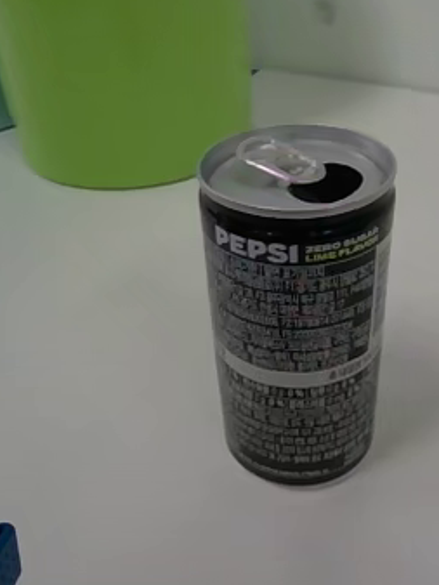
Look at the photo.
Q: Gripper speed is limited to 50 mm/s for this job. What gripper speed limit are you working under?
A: My gripper speed is limited to 50 mm/s.
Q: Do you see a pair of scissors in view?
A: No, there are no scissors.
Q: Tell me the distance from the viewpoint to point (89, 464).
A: 23.4cm
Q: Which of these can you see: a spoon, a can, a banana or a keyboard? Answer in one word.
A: Can
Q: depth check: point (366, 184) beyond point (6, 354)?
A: nope
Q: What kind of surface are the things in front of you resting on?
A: They are resting on a plain white surface.
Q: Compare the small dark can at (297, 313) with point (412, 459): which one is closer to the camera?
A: the small dark can at (297, 313)
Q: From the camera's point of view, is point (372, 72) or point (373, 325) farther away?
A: point (372, 72)
